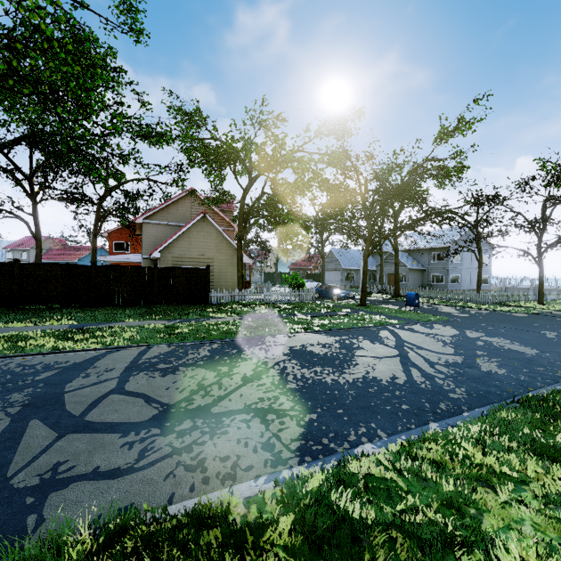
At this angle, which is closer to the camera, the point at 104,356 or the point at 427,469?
the point at 427,469

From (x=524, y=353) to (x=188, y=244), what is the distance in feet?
63.6

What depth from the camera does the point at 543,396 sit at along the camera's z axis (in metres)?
5.56

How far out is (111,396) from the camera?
204 inches

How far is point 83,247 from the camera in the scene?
57.5 meters

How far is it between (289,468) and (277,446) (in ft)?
1.44

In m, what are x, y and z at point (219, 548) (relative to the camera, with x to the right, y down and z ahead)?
(-0.47, 2.06, 2.17)

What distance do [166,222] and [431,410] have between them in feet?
80.6

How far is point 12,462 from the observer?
11.0ft

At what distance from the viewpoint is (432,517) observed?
262 centimetres

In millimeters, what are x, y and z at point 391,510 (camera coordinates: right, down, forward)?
(1084, 2254, 2778)

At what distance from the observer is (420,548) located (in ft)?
7.69

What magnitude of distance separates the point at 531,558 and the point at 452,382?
4476 mm

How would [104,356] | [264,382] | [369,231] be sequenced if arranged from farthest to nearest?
[369,231] → [104,356] → [264,382]

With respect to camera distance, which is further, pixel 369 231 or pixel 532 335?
pixel 369 231

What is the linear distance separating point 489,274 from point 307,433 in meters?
49.1

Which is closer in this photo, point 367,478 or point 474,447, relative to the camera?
point 367,478

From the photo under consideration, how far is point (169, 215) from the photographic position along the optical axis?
81.9 ft

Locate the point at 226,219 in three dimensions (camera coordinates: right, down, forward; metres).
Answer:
(-5.09, -5.74, 26.93)

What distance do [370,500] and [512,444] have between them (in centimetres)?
241

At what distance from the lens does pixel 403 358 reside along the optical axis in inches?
318

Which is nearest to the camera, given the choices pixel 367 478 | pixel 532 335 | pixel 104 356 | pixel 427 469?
pixel 367 478

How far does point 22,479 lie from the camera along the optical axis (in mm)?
3102
